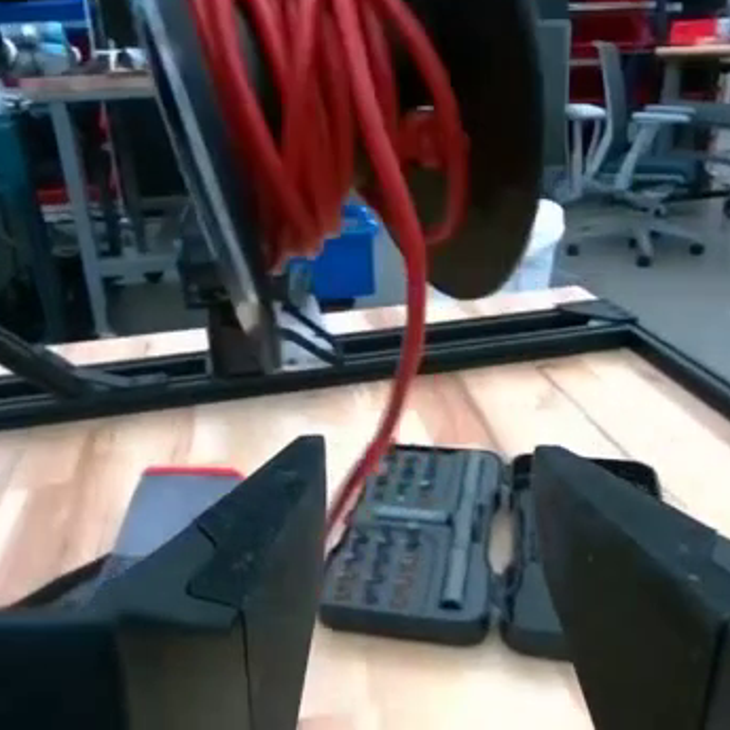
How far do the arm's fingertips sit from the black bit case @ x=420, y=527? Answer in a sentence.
The distance from the fingertips to the black bit case @ x=420, y=527 is 29.9 cm.
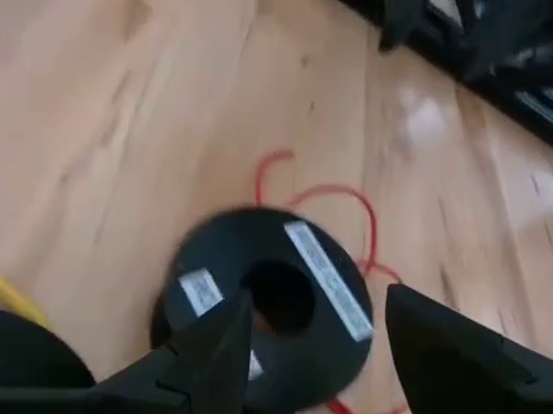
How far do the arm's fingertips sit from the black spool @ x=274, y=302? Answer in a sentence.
The distance from the fingertips to the black spool @ x=274, y=302 is 3.5 cm.
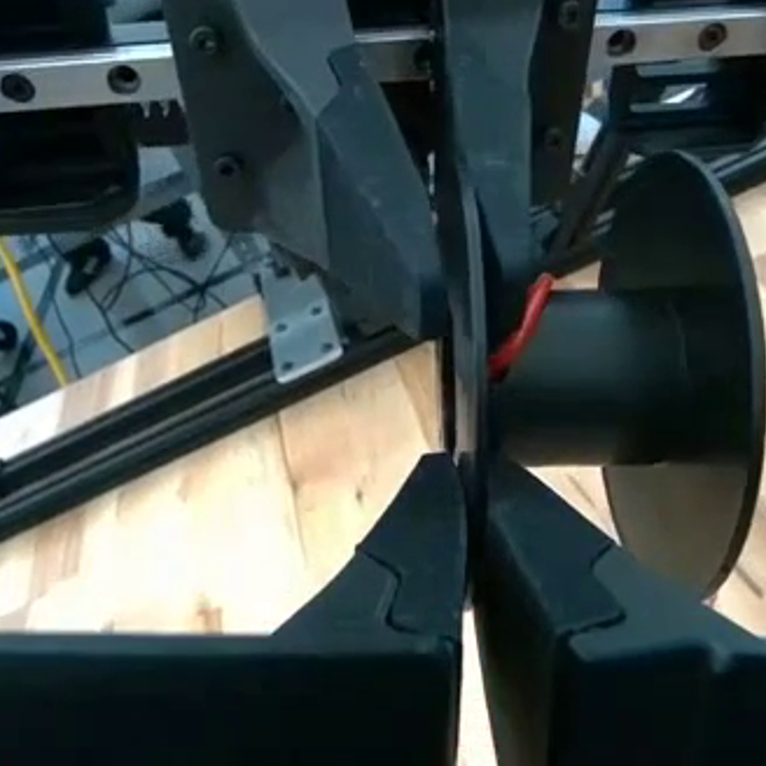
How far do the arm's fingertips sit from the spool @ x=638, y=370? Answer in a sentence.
The distance from the fingertips to the spool @ x=638, y=370 is 3.3 cm.
